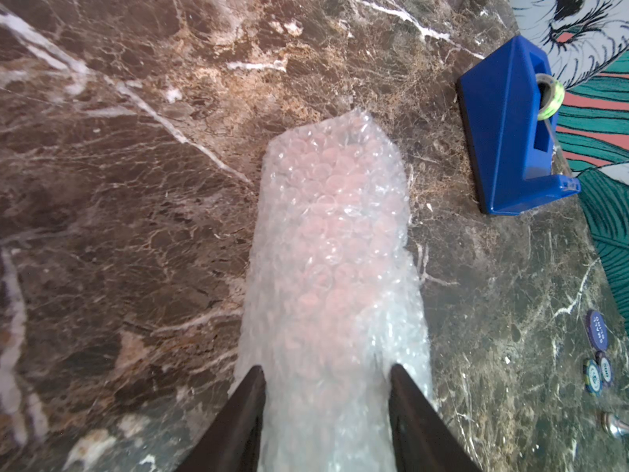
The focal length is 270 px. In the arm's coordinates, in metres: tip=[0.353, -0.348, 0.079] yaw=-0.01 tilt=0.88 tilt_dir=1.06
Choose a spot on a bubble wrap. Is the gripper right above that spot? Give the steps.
Bubble wrap: at (322, 426)
Going straight down, the gripper lands at: (325, 378)
Offset right in the picture ≈ -0.008 m
Offset up in the picture ≈ -0.009 m
Picture right, in the arm's axes = (cos(yaw), sin(yaw)) = (cos(-0.01), sin(-0.01)) = (1.000, -0.010)
Picture up, in the arm's axes = (-sin(yaw), cos(yaw)) = (0.010, 1.000)
Move = offset right · picture right + offset up · picture up = -0.008 · (1.000, -0.010) + (-0.009) · (0.010, 1.000) = (-0.008, -0.009) m
Goal = tip + move = (0.353, -0.348) + (-0.008, -0.009) = (0.345, -0.357) m
Length of the move = √((-0.008)² + (-0.009)²) = 0.012 m
Lined up (within 0.02 m)? 0.012 < 0.02, so yes
